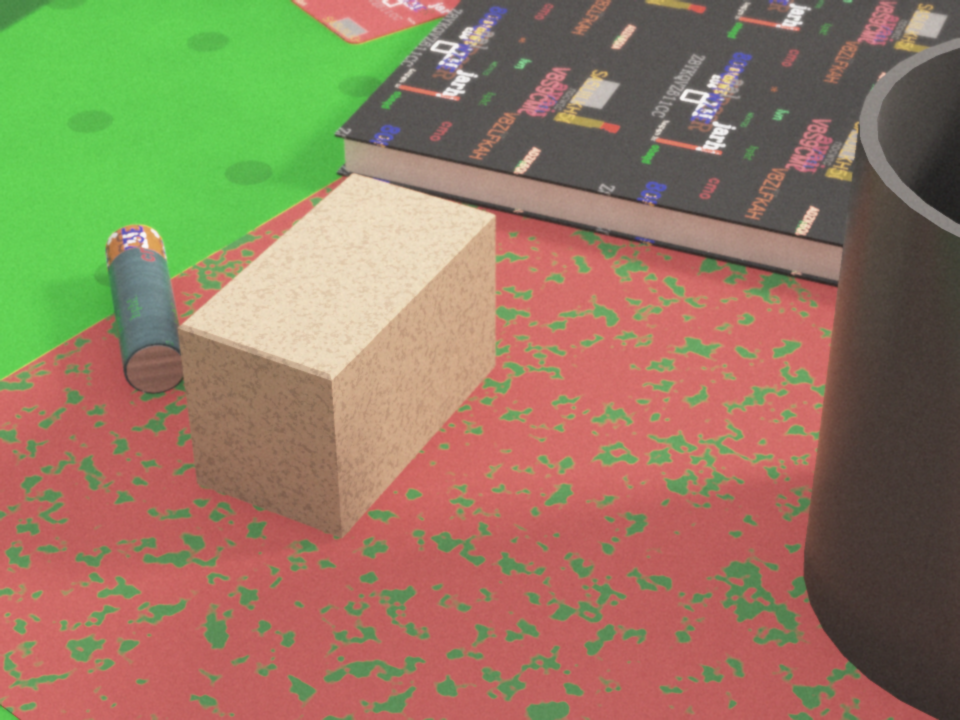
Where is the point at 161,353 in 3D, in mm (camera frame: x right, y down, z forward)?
(-71, -1, 432)

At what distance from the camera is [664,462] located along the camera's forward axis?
1.374ft

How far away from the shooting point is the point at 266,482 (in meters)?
0.40

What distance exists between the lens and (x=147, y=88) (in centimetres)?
55.3

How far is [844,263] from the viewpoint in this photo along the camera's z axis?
0.34m

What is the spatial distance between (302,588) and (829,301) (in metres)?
0.15

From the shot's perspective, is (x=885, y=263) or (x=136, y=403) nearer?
(x=885, y=263)

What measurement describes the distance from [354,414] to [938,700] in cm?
12.5

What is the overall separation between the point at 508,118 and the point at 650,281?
0.07m

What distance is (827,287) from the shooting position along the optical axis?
471mm

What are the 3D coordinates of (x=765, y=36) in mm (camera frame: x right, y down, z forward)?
(80, -91, 547)

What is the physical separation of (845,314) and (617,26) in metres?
0.23

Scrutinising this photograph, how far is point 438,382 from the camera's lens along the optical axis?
0.42 meters

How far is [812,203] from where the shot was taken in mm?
477

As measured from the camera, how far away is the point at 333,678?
0.37 metres

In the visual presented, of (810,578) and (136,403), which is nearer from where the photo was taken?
(810,578)

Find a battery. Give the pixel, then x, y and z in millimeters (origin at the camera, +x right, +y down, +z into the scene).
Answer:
(144, 309), at (-76, -11, 441)

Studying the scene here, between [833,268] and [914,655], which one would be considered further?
[833,268]
